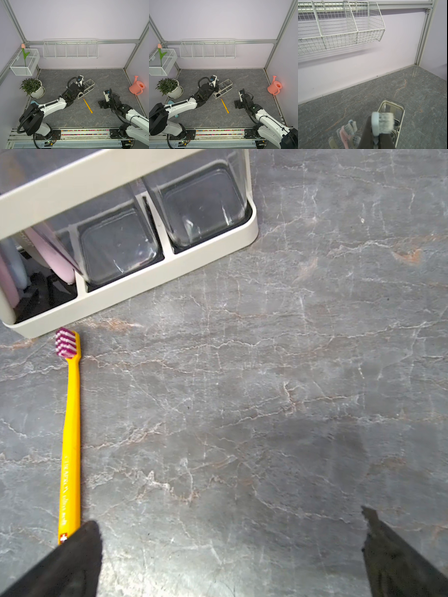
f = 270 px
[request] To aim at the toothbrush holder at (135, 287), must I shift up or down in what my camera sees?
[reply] up
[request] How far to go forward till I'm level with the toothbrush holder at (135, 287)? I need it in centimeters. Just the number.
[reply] 17.6
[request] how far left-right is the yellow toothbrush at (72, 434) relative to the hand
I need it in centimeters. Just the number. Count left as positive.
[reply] +11.9
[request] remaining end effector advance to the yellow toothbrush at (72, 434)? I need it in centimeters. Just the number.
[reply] 10.1
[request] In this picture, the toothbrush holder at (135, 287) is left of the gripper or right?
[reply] left
